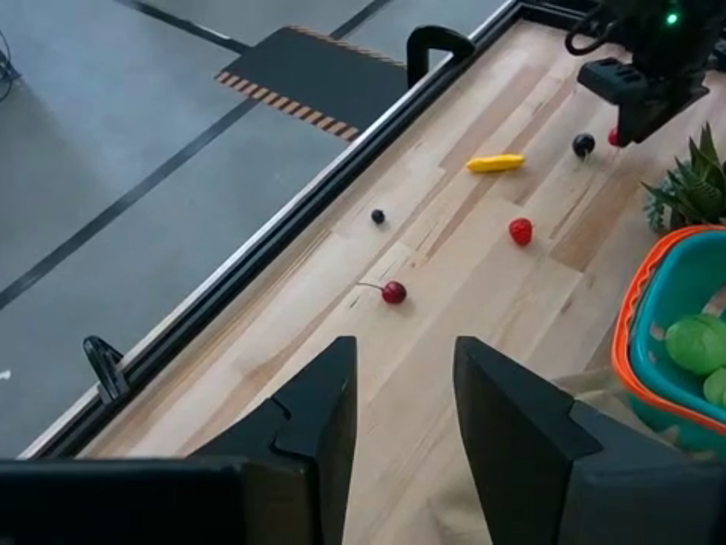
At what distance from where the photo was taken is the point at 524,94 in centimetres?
63.5

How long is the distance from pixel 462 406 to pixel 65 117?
8.714ft

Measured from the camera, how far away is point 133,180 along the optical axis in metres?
1.935

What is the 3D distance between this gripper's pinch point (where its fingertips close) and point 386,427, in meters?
0.326

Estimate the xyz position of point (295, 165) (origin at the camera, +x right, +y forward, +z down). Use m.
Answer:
(-0.255, 1.862, -0.403)

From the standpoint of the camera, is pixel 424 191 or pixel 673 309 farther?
pixel 424 191

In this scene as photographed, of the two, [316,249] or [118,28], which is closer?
[316,249]

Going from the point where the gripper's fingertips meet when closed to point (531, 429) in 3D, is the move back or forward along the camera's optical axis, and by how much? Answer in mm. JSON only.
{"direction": "back", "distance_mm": 41}

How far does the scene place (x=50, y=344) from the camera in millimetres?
1551

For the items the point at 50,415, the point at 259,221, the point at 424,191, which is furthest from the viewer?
the point at 259,221

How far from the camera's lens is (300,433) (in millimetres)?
64

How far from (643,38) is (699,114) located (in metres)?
0.219

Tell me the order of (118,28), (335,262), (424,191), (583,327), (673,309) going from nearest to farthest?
(673,309), (583,327), (335,262), (424,191), (118,28)

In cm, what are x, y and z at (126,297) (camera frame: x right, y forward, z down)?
(-77.9, 161.5, 8.2)

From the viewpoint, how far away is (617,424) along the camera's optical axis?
0.067 meters

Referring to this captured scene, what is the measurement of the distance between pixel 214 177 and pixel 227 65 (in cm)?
74.6

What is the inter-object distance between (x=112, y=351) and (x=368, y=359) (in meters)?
0.246

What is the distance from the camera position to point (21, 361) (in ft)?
5.019

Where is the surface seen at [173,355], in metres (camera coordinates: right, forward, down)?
(-0.184, 0.475, 0.080)

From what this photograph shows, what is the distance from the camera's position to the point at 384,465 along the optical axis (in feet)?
1.304

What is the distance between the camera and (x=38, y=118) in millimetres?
2263

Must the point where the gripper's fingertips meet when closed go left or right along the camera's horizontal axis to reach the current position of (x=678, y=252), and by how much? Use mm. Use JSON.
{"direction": "right", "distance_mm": 230}

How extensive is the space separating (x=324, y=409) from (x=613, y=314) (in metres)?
0.445

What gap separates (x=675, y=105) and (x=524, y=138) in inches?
6.91

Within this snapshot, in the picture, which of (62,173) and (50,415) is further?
(62,173)

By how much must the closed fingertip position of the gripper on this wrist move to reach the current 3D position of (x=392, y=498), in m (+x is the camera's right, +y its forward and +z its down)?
(0.012, 0.273, 0.158)

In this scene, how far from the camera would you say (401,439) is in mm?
407
